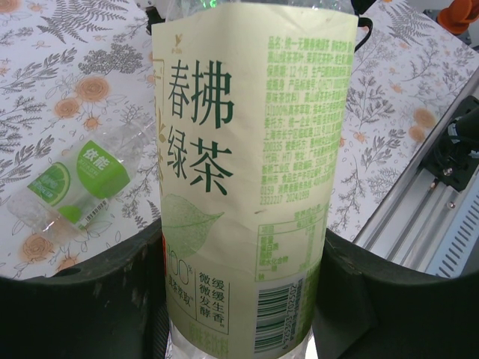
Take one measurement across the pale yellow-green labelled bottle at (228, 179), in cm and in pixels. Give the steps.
Physical span ~ 5.0 cm
Edges: (159, 179), (333, 179)
Span in the image = 333 - 159 = 174 px
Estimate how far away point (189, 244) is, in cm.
8.2
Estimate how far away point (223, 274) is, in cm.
7.8
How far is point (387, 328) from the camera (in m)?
0.06
